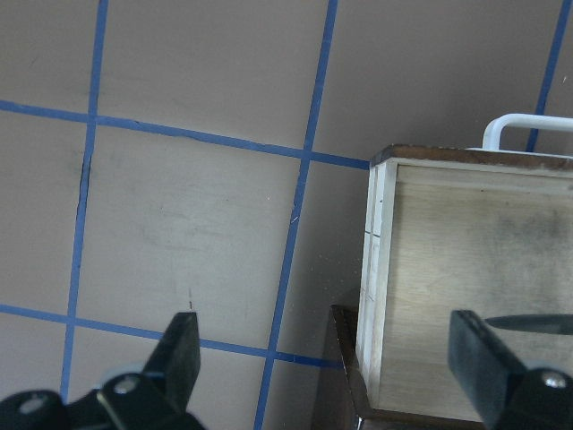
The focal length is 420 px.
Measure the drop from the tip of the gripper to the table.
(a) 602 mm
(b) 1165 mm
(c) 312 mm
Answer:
(c)
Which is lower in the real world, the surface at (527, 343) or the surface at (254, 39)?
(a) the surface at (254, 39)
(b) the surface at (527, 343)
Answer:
(a)
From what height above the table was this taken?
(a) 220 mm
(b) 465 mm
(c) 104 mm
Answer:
(b)
